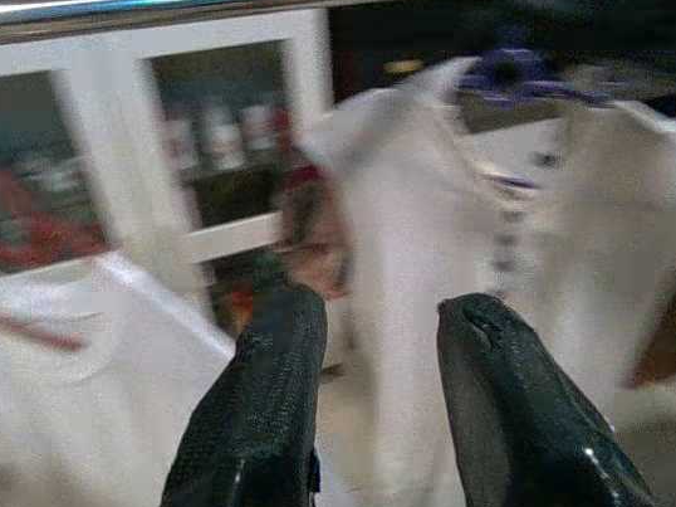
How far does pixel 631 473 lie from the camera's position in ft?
0.196

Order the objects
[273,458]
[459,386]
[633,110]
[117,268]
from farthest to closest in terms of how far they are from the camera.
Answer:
1. [633,110]
2. [117,268]
3. [459,386]
4. [273,458]

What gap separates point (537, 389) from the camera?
6.7cm

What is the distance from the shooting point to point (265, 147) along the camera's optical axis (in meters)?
0.991

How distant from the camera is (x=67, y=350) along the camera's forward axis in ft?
1.069

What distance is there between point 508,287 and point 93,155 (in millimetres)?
709

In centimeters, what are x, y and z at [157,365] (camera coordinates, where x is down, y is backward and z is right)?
(6.7, -30.4, -10.8)

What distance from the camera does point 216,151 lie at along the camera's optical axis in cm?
96.6

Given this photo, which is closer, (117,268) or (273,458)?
(273,458)

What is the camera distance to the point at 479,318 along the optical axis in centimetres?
8.4

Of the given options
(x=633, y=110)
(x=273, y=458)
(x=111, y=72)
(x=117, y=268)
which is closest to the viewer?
(x=273, y=458)

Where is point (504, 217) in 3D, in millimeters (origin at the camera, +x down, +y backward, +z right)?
(-29, -424, 137)

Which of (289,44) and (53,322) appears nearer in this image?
(53,322)

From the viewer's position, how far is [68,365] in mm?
330

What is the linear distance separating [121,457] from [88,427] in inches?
1.24

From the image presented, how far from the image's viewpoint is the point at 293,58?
2.923ft

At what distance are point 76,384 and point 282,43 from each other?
704 mm

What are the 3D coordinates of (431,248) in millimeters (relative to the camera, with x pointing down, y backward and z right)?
(-4, -472, 86)

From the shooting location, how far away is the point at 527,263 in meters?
0.434

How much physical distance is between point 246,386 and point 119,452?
343mm

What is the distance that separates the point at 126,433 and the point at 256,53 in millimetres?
710

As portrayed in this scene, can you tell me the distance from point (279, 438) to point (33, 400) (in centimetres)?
37.6

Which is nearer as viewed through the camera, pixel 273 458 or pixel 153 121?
pixel 273 458
